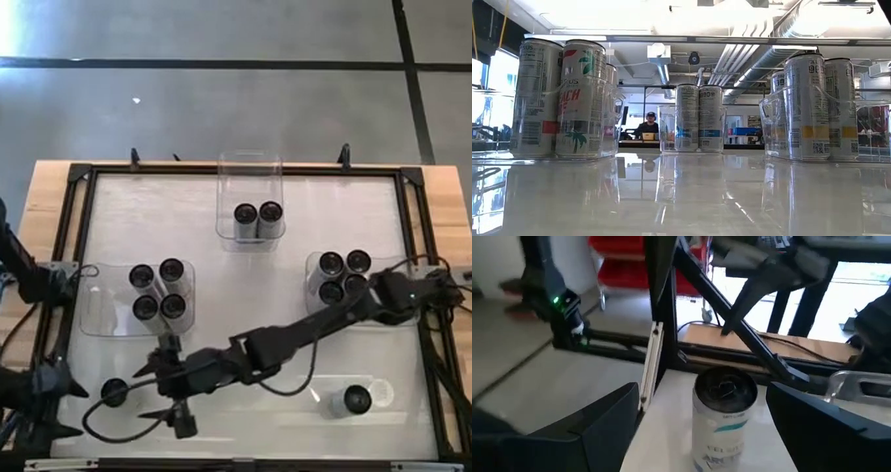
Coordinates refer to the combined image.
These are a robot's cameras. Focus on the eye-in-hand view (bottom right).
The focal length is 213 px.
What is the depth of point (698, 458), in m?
0.230
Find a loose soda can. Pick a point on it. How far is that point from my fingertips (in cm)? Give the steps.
Where the fingertips would meet: at (705, 391), depth ≈ 10.9 cm
Loose soda can: at (724, 407), depth ≈ 16.9 cm
Forward = object depth - fingertip depth = 16.9 - 10.9 = 6.0 cm
Right of the fingertips ≈ 2.0 cm
Down from the fingertips ≈ 2.3 cm
Straight-line distance = √(forward² + right² + down²) = √(6.0² + 2.0² + 2.3²) = 6.7 cm
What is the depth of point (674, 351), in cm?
40.7
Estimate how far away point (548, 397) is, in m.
1.358
